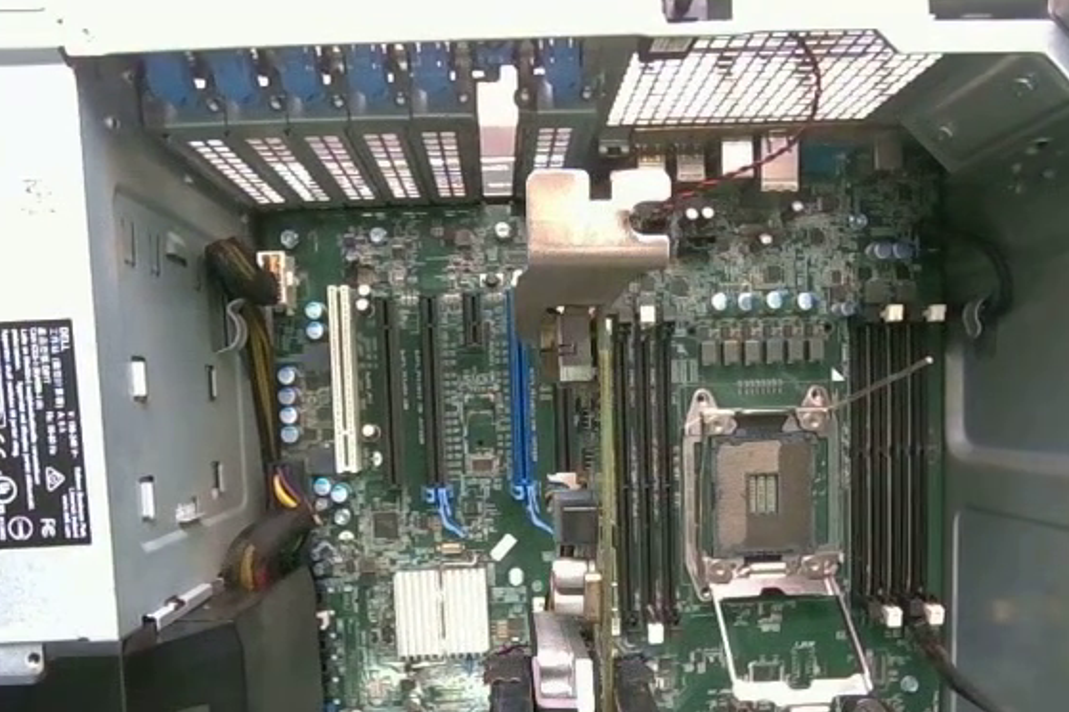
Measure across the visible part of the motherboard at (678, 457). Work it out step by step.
True size ≈ 31.2 cm
Endpoints: (293, 457), (939, 457)
Apparent size = 939 - 293 = 646 px
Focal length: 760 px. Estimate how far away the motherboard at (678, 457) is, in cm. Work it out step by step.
Depth = focal length · true size / apparent size = 760 · 31.2 / 646 = 36.7 cm
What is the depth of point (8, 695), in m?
0.21
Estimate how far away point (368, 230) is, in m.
0.35
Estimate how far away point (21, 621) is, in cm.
21.5
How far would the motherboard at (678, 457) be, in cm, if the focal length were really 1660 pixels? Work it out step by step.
Depth = focal length · true size / apparent size = 1660 · 31.2 / 646 = 80.2 cm
